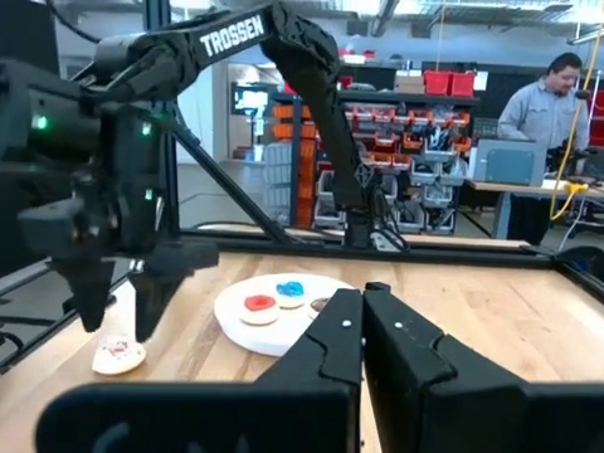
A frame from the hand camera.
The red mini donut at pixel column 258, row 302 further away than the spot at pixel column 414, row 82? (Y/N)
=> N
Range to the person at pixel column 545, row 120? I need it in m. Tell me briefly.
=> The depth is 2.39 m.
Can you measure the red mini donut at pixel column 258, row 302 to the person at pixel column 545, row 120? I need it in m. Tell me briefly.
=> My estimate is 2.54 m.
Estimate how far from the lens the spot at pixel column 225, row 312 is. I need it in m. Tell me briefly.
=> 0.48 m.
